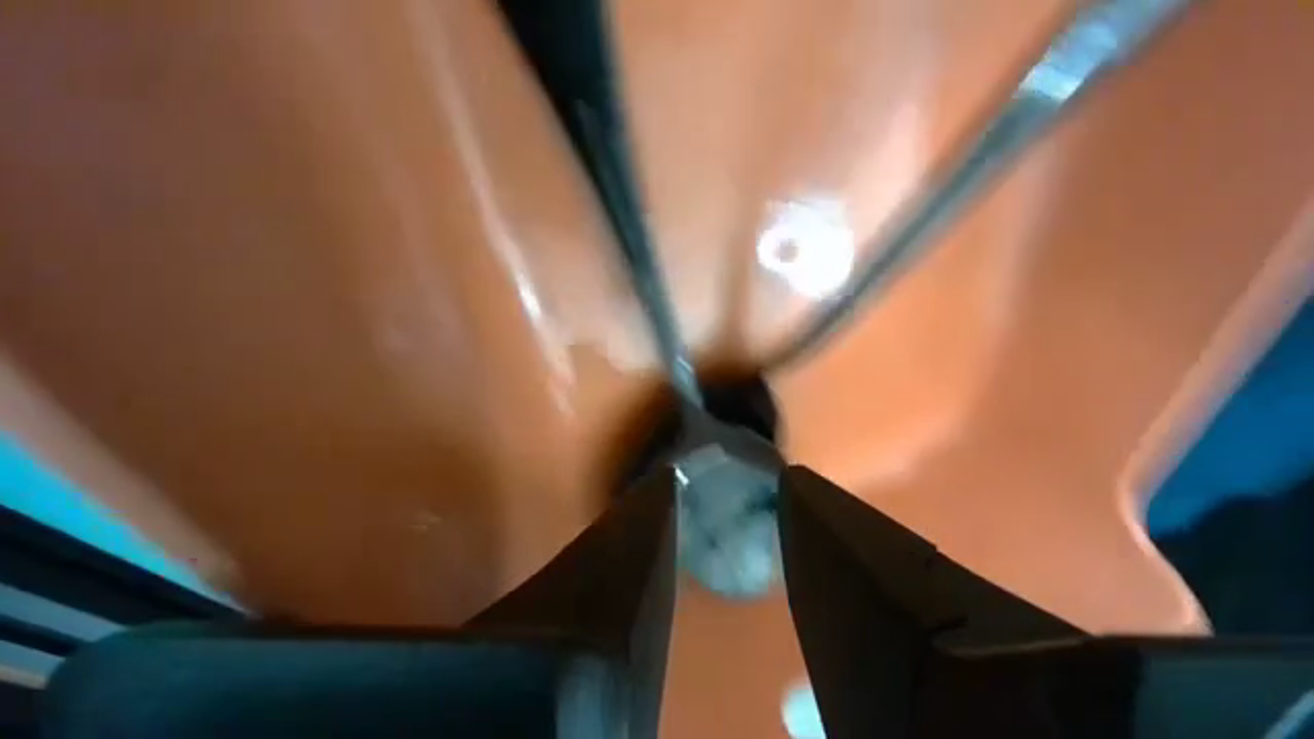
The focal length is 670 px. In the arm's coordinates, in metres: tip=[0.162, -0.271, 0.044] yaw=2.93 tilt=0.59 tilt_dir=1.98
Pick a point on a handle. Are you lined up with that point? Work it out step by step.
Handle: pixel (598, 165)
Going straight down, the gripper lands at: (623, 302)
Gap right in the image ≈ -0.002 m
Gap up in the image ≈ 0.031 m
Image right, in the arm's axes = (cos(yaw), sin(yaw)) = (cos(2.93), sin(2.93)) = (-0.978, 0.210)
Image up, in the arm's axes = (-sin(yaw), cos(yaw)) = (-0.210, -0.978)
Move = gap right × image right + gap up × image up = -0.002 × (-0.978, 0.210) + 0.031 × (-0.210, -0.978) = (-0.005, -0.031) m
Goal = tip + move = (0.162, -0.271) + (-0.005, -0.031) = (0.157, -0.302) m
Length of the move = √((-0.005)² + (-0.031)²) = 0.031 m
Lined up (within 0.02 m)? 0.031 ≥ 0.02, so no
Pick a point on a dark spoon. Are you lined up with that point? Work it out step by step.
Dark spoon: pixel (619, 228)
Going straight down, the gripper lands at: (623, 302)
Gap right in the image ≈ 0.001 m
Gap up in the image ≈ 0.018 m
Image right, in the arm's axes = (cos(yaw), sin(yaw)) = (cos(2.93), sin(2.93)) = (-0.978, 0.210)
Image up, in the arm's axes = (-sin(yaw), cos(yaw)) = (-0.210, -0.978)
Move = gap right × image right + gap up × image up = 0.001 × (-0.978, 0.210) + 0.018 × (-0.210, -0.978) = (-0.005, -0.017) m
Goal = tip + move = (0.162, -0.271) + (-0.005, -0.017) = (0.157, -0.288) m
Length of the move = √((-0.005)² + (-0.017)²) = 0.018 m
Lined up (within 0.02 m)? 0.018 < 0.02, so yes
